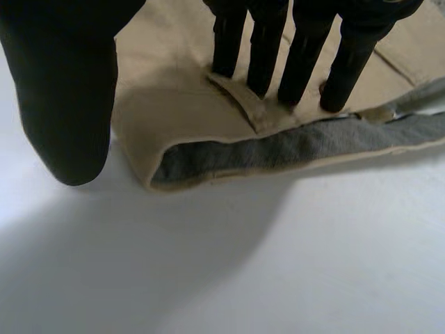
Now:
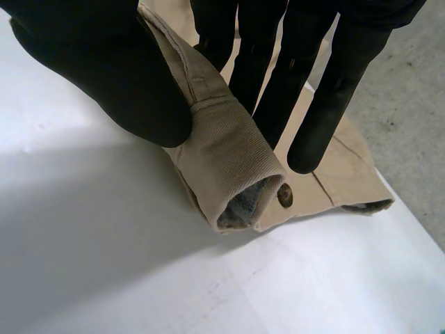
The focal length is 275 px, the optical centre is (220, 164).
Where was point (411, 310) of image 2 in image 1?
out of view
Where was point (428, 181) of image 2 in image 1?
out of view
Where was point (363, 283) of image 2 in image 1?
out of view
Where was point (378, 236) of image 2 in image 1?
out of view
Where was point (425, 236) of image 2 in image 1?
out of view
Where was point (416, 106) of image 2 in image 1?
out of view
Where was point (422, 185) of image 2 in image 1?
out of view
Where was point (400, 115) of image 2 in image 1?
out of view
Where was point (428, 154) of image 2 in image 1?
out of view
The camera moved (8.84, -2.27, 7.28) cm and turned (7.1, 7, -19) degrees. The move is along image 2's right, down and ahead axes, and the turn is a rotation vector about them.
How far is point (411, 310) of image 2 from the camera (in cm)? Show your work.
Same point in image 1: out of view, so can't triangulate
Depth by eye ≈ 28.4 cm
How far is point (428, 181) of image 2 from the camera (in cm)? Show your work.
Same point in image 1: out of view, so can't triangulate
Depth by eye ≈ 54.1 cm
